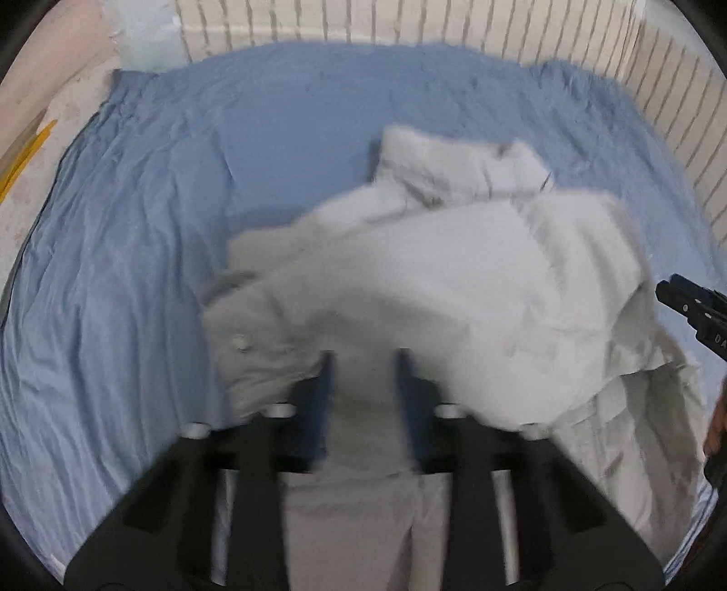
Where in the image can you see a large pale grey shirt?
(454, 291)

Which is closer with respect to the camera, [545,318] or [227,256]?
[545,318]

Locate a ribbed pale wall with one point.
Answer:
(409,22)

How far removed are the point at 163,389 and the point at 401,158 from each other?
1.196ft

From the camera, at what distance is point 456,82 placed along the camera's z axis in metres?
0.521

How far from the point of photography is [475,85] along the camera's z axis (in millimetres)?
525

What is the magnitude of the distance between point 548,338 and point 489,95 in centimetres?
65.7

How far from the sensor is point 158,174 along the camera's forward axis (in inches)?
14.98

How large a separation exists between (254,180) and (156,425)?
0.339 metres

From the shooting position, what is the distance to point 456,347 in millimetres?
150

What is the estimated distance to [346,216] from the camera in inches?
10.03

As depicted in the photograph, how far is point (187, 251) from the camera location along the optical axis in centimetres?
30.5

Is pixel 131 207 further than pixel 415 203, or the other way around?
pixel 131 207

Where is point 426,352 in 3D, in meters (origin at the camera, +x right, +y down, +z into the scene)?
(0.036, 0.031, 0.152)

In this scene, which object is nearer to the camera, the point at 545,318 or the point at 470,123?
the point at 545,318

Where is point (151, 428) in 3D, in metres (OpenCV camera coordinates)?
(-0.235, 0.147, 0.220)

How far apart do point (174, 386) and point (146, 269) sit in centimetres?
17.5

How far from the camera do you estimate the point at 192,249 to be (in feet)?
1.002

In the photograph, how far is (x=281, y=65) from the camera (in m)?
0.562

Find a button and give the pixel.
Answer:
(240, 341)

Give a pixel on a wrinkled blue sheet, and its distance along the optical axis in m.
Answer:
(136, 282), 0.292 m
